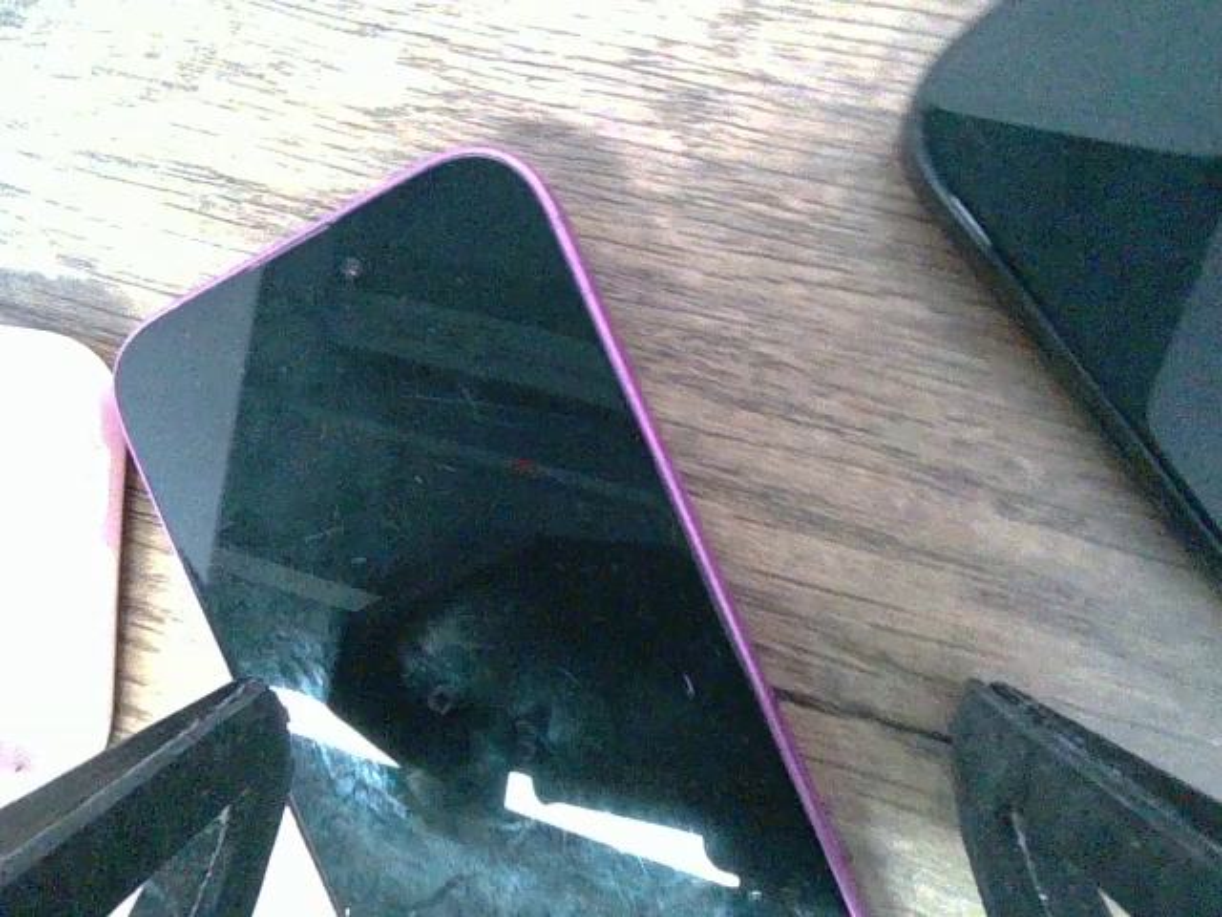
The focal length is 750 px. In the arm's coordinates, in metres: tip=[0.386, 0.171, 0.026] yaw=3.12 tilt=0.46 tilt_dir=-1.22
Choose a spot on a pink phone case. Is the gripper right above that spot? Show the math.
Pink phone case: pixel (520, 167)
Where the gripper would land: (621, 724)
Error right in the image ≈ -0.013 m
Error up in the image ≈ 0.072 m
Image right, in the arm's axes = (cos(yaw), sin(yaw)) = (cos(3.12), sin(3.12)) = (-1.000, 0.022)
Image up, in the arm's axes = (-sin(yaw), cos(yaw)) = (-0.022, -1.000)
Move = error right * image right + error up * image up = -0.013 * (-1.000, 0.022) + 0.072 * (-0.022, -1.000) = (0.011, -0.072) m
New position = tip + move = (0.386, 0.171) + (0.011, -0.072) = (0.397, 0.099) m
Length of the move = sqrt(0.011^2 + (-0.072)^2) = 0.073 m
Lined up (within 0.02 m)? 0.073 >= 0.02, so no
